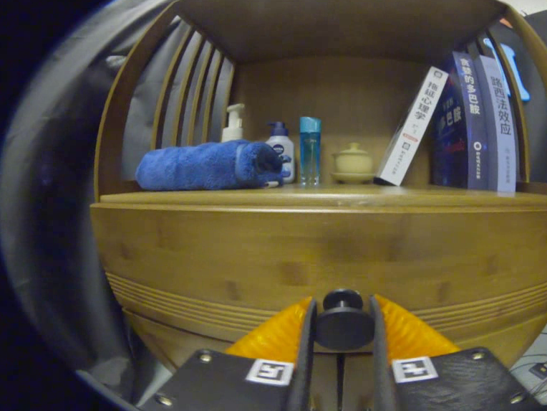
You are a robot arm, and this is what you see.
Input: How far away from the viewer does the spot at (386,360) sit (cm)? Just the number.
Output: 6.3
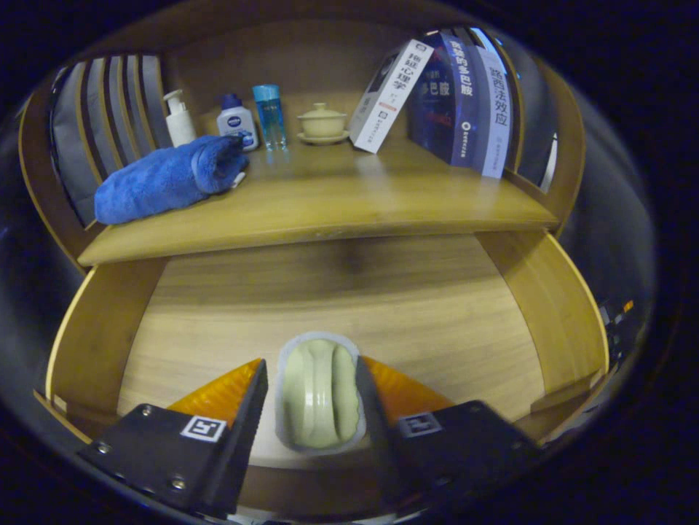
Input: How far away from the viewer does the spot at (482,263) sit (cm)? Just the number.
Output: 31.5
